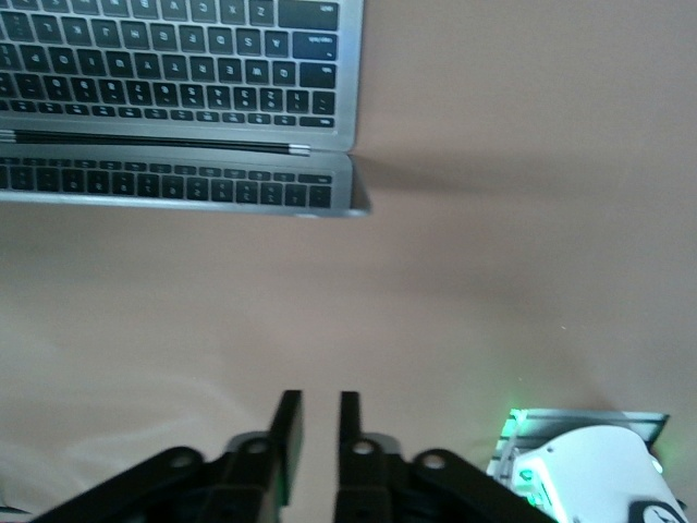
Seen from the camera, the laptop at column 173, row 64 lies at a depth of 29.2 centimeters.
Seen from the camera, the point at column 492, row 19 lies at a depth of 29.0 centimeters.
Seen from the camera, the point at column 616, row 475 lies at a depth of 45.2 centimeters.
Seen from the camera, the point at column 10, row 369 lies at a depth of 43.9 centimeters.
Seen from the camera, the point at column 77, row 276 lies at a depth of 38.4 centimeters.
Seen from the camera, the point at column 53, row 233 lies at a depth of 36.2 centimeters.
